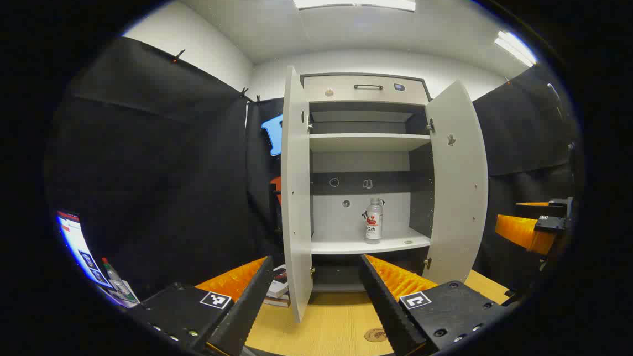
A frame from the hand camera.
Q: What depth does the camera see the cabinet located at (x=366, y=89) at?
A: The cabinet located at (x=366, y=89) appears at a camera distance of 57.5 cm.
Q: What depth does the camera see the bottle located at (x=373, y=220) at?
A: The bottle located at (x=373, y=220) appears at a camera distance of 60.5 cm.
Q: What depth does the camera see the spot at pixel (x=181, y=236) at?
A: The spot at pixel (x=181, y=236) appears at a camera distance of 64.4 cm.
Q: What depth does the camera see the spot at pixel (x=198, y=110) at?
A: The spot at pixel (x=198, y=110) appears at a camera distance of 74.9 cm.
